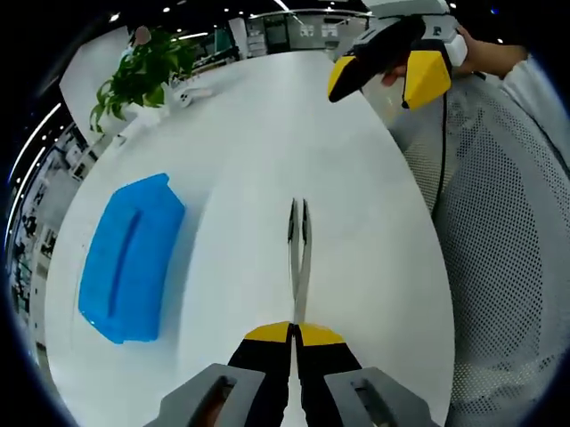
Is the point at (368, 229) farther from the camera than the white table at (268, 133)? no
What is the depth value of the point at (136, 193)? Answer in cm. It's roughly 17 cm from the lens.
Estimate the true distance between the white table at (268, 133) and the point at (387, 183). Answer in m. Straight line: 0.18 m.
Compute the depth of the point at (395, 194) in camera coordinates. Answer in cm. 17 cm or so.
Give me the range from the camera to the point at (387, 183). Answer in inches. About 7 in from the camera.
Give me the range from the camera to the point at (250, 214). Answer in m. 0.18 m, roughly.
